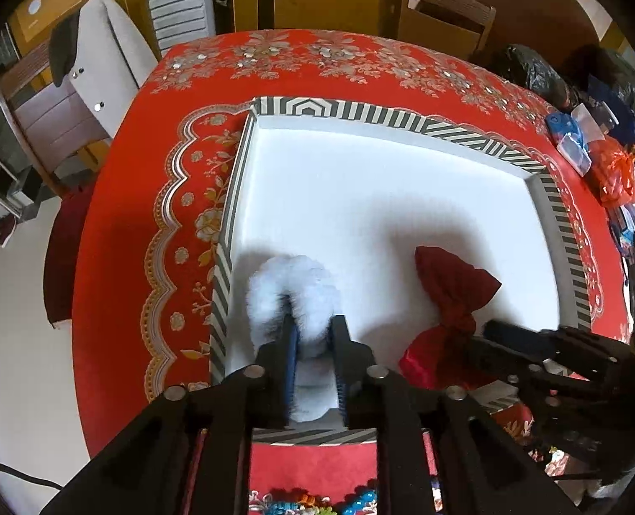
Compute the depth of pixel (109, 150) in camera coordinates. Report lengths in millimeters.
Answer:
Estimated at 185 mm.
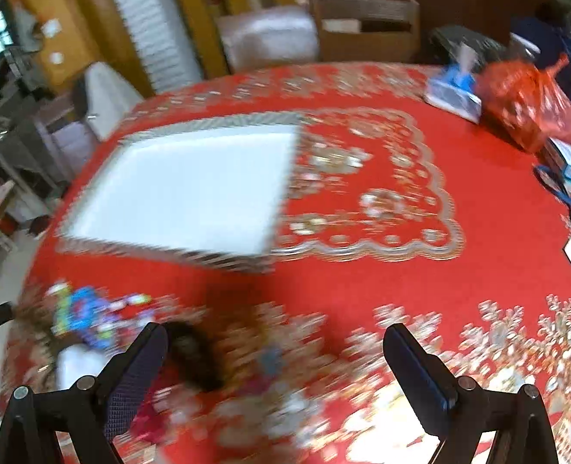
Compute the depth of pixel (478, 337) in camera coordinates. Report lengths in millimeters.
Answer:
Estimated at 172 mm.
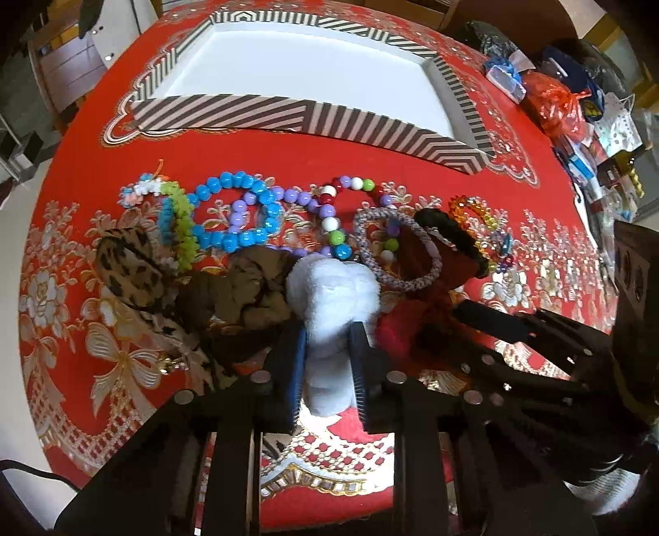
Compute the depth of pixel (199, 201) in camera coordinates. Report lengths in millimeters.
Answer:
Estimated at 150 mm.
